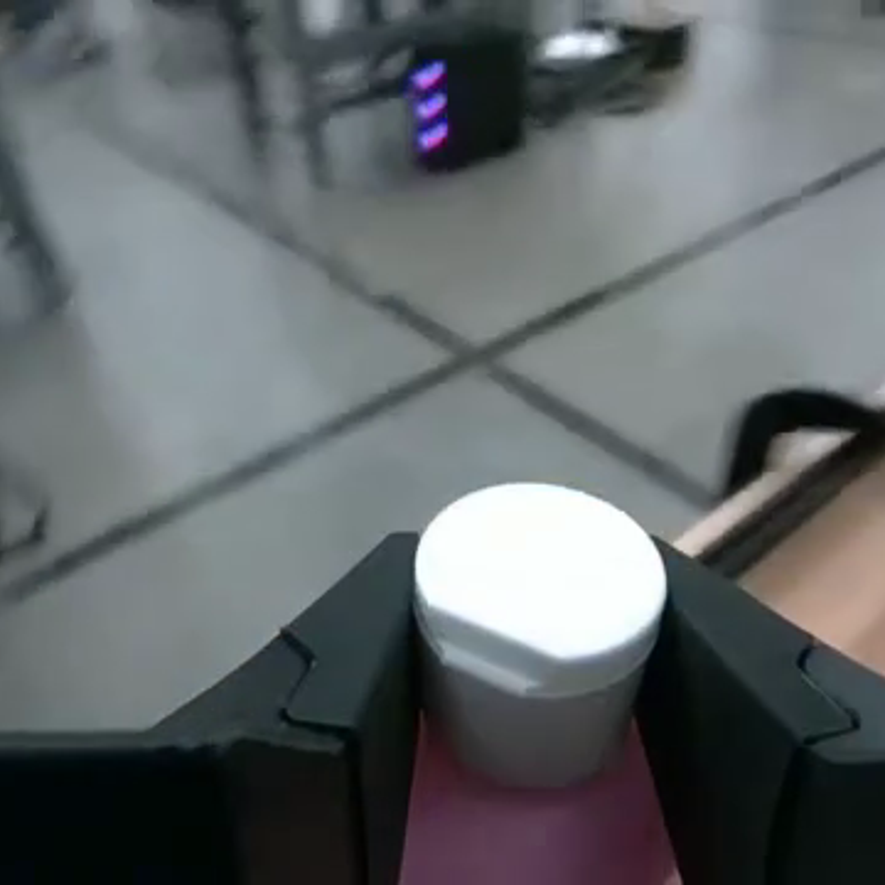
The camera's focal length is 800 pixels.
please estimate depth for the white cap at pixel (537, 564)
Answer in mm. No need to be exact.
89

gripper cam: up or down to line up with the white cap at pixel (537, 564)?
up

